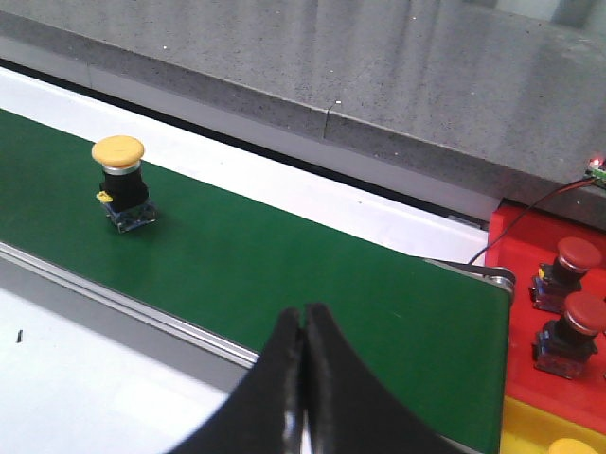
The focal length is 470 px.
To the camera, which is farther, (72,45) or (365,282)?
(72,45)

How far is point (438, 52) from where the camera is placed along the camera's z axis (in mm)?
726

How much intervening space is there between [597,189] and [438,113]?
0.614 feet

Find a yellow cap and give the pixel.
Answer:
(578,446)

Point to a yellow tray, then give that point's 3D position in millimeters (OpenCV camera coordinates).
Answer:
[530,420], at (176, 156, 360)

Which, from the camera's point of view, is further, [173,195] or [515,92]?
[515,92]

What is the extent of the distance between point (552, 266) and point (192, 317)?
0.341 metres

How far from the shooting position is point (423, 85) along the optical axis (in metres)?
0.624

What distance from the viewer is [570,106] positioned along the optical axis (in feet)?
2.072

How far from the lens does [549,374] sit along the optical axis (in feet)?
1.357

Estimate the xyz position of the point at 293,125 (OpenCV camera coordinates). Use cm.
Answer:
(-0.9, -11.1, 56.7)

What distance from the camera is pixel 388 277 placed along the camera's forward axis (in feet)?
1.271

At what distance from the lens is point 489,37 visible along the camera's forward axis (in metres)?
0.813

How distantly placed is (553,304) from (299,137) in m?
0.335

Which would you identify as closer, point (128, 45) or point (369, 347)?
point (369, 347)

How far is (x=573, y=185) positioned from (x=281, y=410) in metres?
0.499

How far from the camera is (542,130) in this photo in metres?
0.566

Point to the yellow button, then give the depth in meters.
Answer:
[119,184], 0.364 meters

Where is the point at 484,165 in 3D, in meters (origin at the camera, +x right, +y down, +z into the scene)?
(0.198, -0.054, 0.504)

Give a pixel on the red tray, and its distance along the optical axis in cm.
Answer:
(521, 237), 54.2 cm

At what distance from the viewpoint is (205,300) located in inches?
13.74
